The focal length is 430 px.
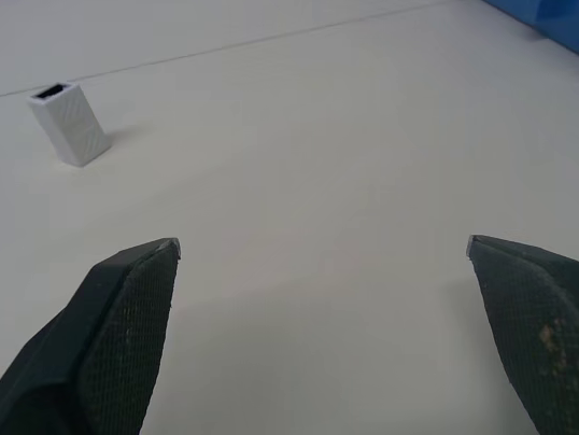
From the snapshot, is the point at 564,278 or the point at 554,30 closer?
the point at 564,278

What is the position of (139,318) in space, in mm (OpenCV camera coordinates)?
(-27, 18, 76)

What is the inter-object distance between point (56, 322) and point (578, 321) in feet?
0.258

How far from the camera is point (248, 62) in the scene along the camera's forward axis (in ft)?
0.867

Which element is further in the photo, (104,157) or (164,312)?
(104,157)

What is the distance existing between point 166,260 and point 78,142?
0.141 meters

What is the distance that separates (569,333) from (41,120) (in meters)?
0.216

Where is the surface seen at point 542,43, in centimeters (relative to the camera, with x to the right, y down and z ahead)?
(13.5, -9.3, 22.2)

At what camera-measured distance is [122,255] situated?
85mm

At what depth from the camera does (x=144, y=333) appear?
3.08 inches

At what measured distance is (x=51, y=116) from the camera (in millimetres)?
191

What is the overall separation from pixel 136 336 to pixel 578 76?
0.218 metres

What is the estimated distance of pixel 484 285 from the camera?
9.3 centimetres

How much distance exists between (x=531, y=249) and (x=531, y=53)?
0.180 m

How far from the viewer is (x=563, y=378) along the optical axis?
0.217 ft

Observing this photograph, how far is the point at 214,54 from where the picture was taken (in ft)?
0.929

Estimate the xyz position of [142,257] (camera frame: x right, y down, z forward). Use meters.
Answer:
(-0.029, 0.008, 0.083)

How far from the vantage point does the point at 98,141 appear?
212 millimetres

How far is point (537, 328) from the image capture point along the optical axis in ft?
0.238

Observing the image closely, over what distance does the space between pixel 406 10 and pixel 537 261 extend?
268mm
